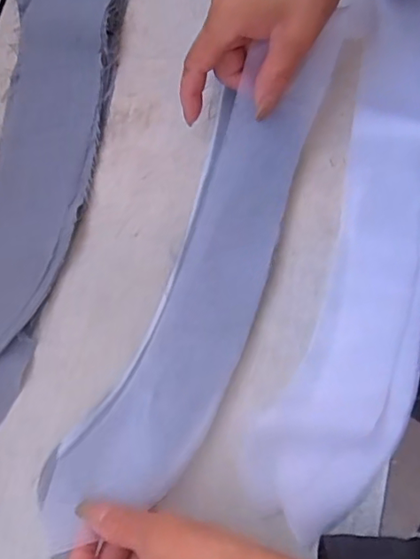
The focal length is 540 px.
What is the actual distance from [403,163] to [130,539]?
0.946 ft

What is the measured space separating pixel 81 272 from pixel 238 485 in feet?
0.556

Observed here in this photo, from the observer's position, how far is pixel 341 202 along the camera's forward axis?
370 mm

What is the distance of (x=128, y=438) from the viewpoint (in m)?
0.357

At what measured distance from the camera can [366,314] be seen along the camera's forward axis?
36.4 centimetres

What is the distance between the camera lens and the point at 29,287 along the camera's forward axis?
368mm

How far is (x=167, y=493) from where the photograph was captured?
0.354 m

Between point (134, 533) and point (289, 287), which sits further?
point (289, 287)

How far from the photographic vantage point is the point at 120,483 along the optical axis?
1.166 ft

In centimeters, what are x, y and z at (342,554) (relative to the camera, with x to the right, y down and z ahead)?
(7.6, 15.0, 32.4)

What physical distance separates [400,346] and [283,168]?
0.142m

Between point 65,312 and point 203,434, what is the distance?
12.1 cm

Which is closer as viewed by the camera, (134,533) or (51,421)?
(134,533)

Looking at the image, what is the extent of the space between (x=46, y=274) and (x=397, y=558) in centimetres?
26.6

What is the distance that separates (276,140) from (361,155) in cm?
6.7

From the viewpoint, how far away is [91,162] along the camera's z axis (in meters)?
0.374

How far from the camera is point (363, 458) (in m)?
0.362

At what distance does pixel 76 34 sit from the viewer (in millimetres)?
370

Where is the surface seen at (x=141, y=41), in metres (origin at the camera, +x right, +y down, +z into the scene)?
(-0.051, -0.179, 0.384)

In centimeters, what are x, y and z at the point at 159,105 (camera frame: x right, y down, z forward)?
(-3.6, -12.8, 37.9)
